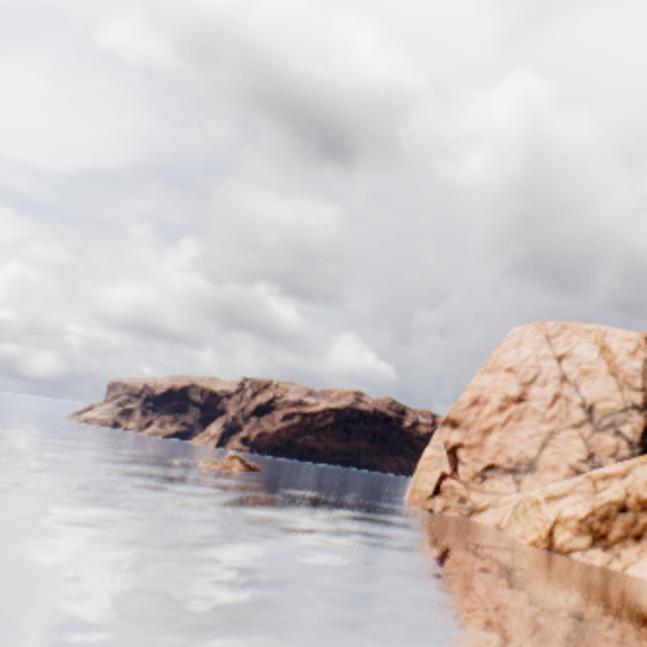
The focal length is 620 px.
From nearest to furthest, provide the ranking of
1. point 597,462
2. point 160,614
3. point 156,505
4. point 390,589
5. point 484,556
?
point 160,614 < point 390,589 < point 484,556 < point 156,505 < point 597,462

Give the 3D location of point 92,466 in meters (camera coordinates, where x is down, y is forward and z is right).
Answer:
(14.50, 73.56, -23.10)

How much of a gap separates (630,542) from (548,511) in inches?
307

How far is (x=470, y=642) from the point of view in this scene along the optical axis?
87.2 feet

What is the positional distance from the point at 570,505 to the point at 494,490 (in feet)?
78.9

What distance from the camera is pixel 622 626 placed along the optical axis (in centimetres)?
3151

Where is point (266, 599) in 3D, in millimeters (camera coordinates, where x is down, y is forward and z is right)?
(11865, 29817, -2087)

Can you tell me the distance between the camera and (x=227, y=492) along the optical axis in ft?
219

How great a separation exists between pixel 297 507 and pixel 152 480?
15.9 m

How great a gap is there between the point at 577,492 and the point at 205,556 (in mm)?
36007

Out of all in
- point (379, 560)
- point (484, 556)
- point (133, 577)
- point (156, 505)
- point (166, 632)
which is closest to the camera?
point (166, 632)

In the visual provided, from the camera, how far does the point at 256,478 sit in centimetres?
8488

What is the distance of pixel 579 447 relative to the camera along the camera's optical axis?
76.4 metres

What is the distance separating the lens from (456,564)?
4316 centimetres

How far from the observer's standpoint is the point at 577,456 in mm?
75526

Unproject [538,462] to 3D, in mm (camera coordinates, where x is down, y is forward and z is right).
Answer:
(17624, 77883, 27719)

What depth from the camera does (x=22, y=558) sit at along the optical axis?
3245 centimetres

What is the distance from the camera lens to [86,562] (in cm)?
3294

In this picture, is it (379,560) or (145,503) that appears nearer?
(379,560)

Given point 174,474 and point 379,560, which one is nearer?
point 379,560

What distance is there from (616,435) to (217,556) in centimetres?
5649

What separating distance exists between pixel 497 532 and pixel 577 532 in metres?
10.2

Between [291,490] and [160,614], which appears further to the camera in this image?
[291,490]
